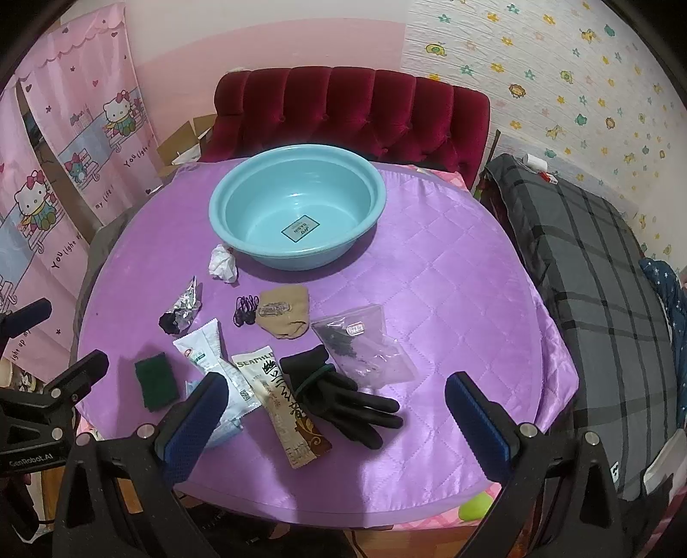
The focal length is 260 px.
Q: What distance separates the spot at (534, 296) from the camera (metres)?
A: 0.376m.
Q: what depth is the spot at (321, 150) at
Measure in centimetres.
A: 43.6cm.
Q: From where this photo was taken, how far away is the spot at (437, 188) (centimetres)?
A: 51.4cm.
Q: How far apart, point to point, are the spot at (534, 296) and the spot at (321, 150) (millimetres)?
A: 469mm.
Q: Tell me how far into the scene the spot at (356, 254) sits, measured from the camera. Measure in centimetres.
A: 42.3cm.
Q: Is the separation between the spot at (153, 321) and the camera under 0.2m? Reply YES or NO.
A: NO.
